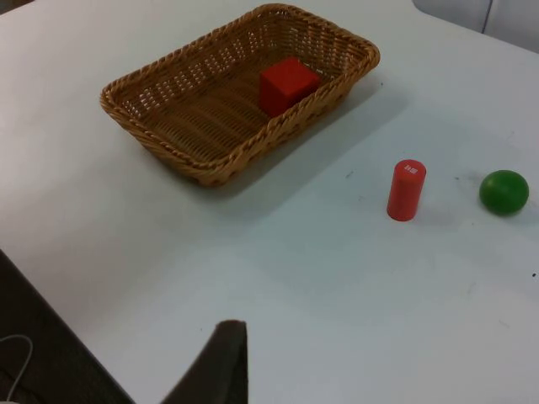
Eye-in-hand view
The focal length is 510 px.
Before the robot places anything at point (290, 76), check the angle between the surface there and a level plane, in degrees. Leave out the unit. 2
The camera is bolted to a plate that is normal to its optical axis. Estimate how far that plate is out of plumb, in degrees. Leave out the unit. 47
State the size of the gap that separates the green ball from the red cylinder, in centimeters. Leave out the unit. 6.2
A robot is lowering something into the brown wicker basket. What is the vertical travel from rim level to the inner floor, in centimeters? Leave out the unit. 5.6
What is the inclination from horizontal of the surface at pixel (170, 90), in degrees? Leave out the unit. 73
